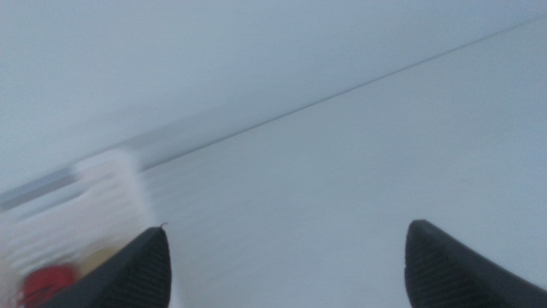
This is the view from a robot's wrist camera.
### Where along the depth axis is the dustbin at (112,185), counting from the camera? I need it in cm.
About 47.9cm.

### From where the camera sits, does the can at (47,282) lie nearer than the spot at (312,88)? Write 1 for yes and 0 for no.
1

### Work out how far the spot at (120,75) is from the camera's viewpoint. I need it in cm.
About 43.3cm.

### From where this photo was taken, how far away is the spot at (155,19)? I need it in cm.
About 40.0cm.

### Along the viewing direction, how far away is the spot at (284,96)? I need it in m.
About 0.563m.

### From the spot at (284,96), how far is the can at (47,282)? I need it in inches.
About 14.7in.

